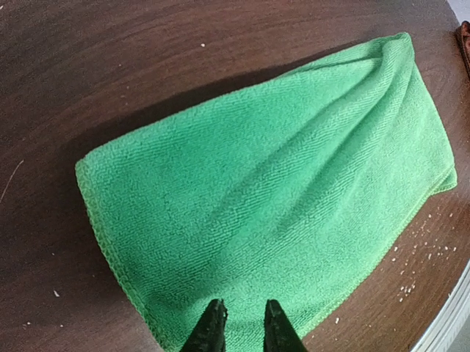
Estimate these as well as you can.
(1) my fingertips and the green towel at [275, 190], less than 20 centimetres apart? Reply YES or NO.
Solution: YES
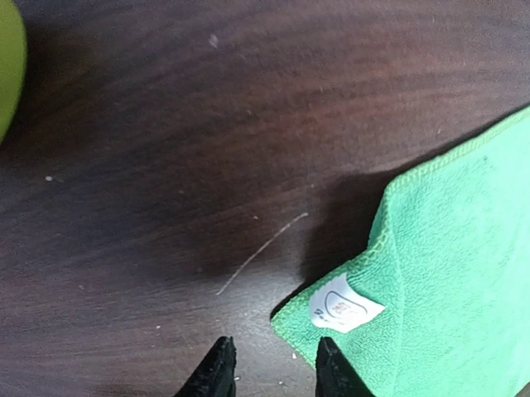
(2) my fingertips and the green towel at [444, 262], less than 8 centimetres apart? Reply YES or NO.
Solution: NO
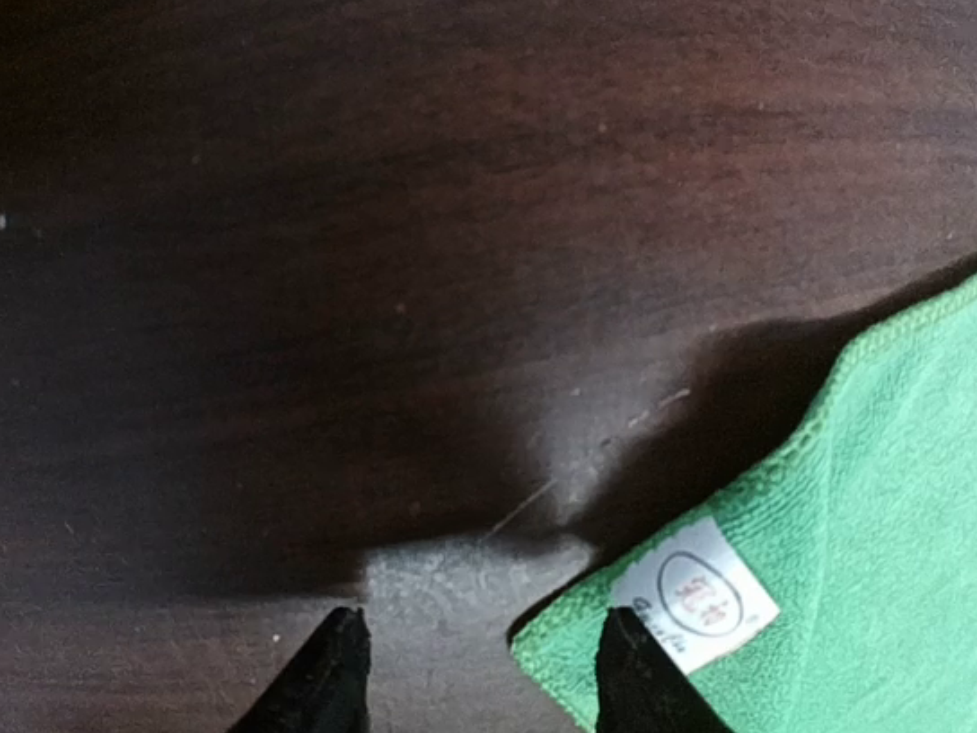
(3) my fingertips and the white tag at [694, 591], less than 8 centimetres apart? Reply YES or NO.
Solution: YES
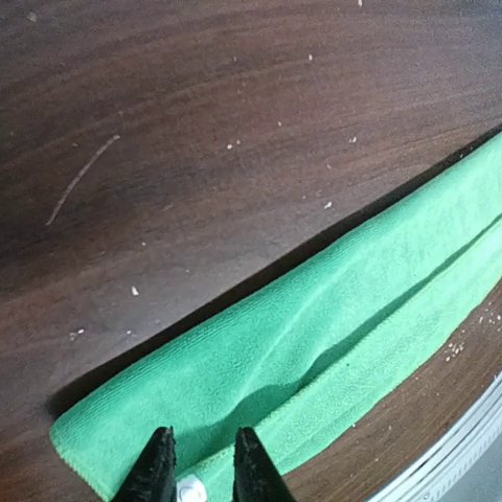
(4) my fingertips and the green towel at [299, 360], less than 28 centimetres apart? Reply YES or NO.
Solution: YES
